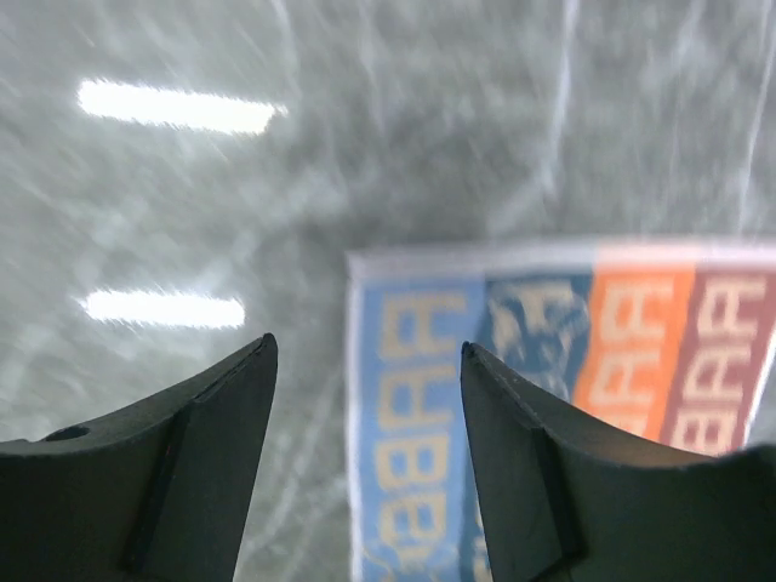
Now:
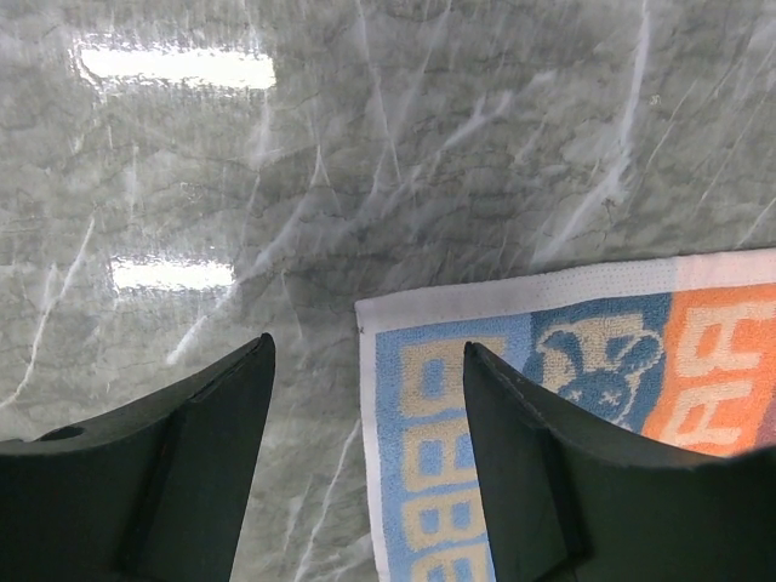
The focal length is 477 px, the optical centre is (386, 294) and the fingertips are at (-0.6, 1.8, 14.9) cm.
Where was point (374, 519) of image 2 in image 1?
[351, 460]
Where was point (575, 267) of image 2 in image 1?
[519, 240]
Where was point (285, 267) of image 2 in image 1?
[294, 222]
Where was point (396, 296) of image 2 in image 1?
[381, 256]
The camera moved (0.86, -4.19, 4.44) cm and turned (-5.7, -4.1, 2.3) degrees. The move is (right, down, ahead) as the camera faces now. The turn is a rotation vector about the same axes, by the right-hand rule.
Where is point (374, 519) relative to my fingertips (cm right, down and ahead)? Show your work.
Same point in image 1: (351, 460)
Lens distortion: small
With the camera's turn undone = (351, 460) rotated by (5.7, 4.1, -2.3) degrees = (391, 409)
Shift in y = 409 − 519 = -110 px
Pixels from centre = 409 − 294 = 115 px
Depth = (focal length × move down − pixels from centre × move ahead) ÷ shift = (477 × (-4.19) − 115 × 4.44) ÷ (-110) = (-1998.63 − 510.6) ÷ (-110) = -2509.23 ÷ (-110) = 22.8 cm
Right of the camera = (x − centre x) × depth ÷ focal length = (374 − 386) × 22.8 ÷ 477 = -0.6 cm
Down from the camera = (y − centre y) × depth ÷ focal length = (519 − 294) × 22.8 ÷ 477 = 10.8 cm
From the fingertips = (right, down, depth) − fingertips = (-0.6, 10.8, 22.8) − (-0.6, 1.8, 14.9) = (0.0, 9.0, 7.9) cm
Between the fingers? no
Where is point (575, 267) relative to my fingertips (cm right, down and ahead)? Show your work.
Same point in image 1: (519, 240)
Lens distortion: small
With the camera's turn undone = (519, 240) rotated by (5.7, 4.1, -2.3) degrees = (556, 183)
Shift in y = 183 − 267 = -84 px
Pixels from centre = 183 − 294 = -111 px
Depth = (focal length × move down − pixels from centre × move ahead) ÷ shift = (477 × (-4.19) − (-111) × 4.44) ÷ (-84) = (-1998.63 − (-492.84)) ÷ (-84) = -1505.79 ÷ (-84) = 17.9 cm
Right of the camera = (x − centre x) × depth ÷ focal length = (575 − 386) × 17.9 ÷ 477 = 7.1 cm
Down from the camera = (y − centre y) × depth ÷ focal length = (267 − 294) × 17.9 ÷ 477 = -1.0 cm
From the fingertips = (right, down, depth) − fingertips = (7.1, -1.0, 17.9) − (-0.6, 1.8, 14.9) = (7.7, -2.8, 3.0) cm
Between the fingers? no
